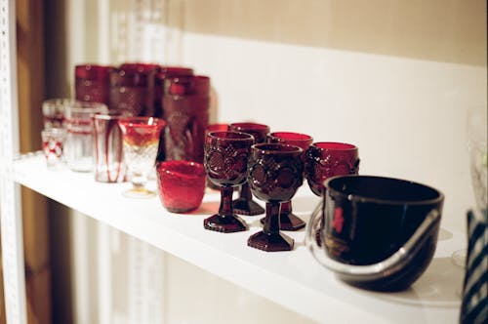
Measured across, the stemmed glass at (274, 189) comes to 0.051 m.
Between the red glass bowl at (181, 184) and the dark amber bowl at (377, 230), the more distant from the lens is the red glass bowl.
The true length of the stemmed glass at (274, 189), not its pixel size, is 0.121 m.
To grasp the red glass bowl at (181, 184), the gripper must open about 0.064 m.
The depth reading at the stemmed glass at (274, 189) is 0.905 m.
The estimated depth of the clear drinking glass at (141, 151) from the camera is 1.108 m.
